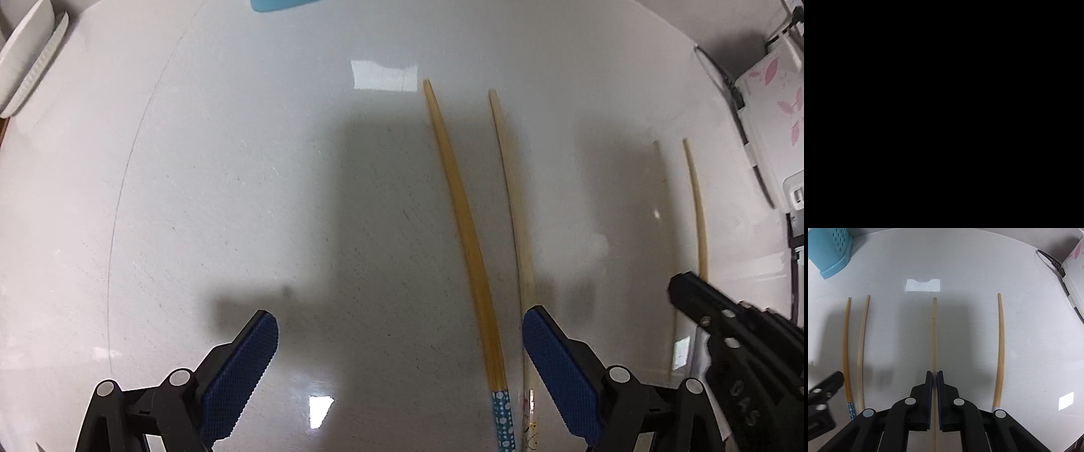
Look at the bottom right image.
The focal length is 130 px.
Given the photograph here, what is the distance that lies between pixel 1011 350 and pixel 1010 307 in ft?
0.231

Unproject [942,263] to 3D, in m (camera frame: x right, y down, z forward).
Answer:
(-0.004, -0.131, 0.204)

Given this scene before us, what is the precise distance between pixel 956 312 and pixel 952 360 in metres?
0.065

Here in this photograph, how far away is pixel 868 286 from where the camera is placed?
0.180 meters

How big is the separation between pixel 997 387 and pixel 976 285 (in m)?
0.153

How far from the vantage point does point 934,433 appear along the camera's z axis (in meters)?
0.129

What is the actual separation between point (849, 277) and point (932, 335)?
0.664ft

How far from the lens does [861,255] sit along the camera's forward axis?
206 mm

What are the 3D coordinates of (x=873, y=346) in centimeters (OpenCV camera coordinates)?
(-9.3, 0.9, 15.3)

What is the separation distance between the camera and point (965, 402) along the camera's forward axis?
0.078m

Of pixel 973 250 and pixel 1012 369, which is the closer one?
pixel 1012 369

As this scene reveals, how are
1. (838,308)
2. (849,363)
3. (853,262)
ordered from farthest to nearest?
1. (853,262)
2. (838,308)
3. (849,363)

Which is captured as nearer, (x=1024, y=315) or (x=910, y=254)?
(x=1024, y=315)

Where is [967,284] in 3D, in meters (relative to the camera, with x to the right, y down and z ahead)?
(0.035, -0.086, 0.194)

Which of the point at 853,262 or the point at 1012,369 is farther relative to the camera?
the point at 853,262

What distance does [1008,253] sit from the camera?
238mm

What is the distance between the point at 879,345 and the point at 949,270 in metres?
0.159

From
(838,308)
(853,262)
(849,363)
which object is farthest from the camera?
(853,262)

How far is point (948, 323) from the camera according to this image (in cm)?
17.1

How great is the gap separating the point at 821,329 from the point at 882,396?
159 millimetres

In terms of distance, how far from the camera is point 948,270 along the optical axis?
200 mm

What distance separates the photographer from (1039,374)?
16.1 cm

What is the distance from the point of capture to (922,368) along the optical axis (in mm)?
151
